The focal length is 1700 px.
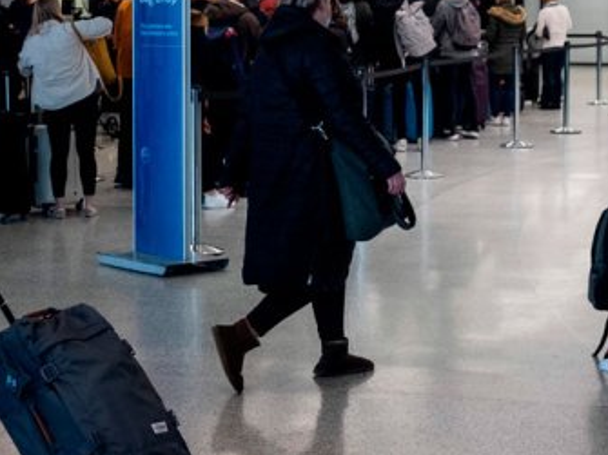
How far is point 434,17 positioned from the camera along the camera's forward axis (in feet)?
59.9

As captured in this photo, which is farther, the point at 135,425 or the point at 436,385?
the point at 436,385

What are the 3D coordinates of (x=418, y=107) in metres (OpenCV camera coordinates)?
(1.20, -1.26, 17.82)

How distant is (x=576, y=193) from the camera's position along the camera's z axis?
524 inches

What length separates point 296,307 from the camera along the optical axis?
6.72 m

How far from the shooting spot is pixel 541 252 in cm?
1026

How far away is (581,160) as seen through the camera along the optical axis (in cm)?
1587

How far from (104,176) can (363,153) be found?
848 centimetres

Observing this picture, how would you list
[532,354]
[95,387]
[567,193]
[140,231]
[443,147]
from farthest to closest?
[443,147] → [567,193] → [140,231] → [532,354] → [95,387]

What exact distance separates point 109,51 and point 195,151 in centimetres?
659

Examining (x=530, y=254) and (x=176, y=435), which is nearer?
(x=176, y=435)

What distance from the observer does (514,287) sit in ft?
29.8

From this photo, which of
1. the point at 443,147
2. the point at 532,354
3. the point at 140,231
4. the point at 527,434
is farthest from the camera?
the point at 443,147

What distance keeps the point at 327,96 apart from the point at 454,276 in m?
3.20

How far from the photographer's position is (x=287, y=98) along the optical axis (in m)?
6.48

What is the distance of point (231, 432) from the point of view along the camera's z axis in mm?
6101

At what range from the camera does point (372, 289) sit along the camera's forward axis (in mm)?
9018

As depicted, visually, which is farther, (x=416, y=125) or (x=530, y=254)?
(x=416, y=125)

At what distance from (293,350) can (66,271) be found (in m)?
2.45

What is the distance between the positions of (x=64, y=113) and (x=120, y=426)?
7401 millimetres

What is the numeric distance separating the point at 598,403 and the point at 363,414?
2.99 ft

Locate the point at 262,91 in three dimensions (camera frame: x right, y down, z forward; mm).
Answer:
(-162, -528, 6579)

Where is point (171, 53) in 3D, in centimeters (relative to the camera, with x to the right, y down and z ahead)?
(-72, -95, 921)
